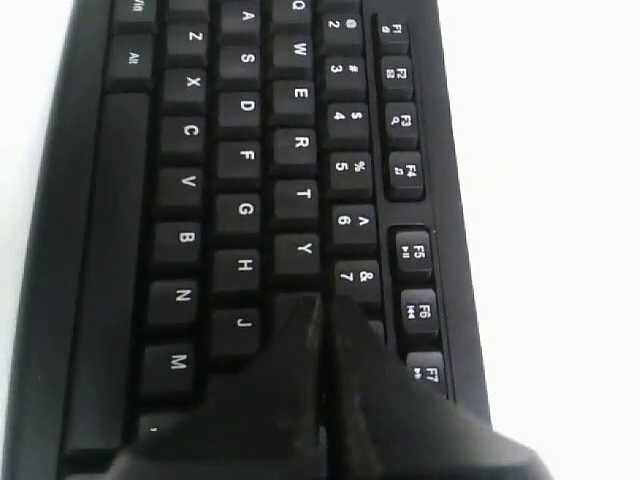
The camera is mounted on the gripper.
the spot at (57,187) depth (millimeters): 167
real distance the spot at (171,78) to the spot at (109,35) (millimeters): 33
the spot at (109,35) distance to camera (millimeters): 185
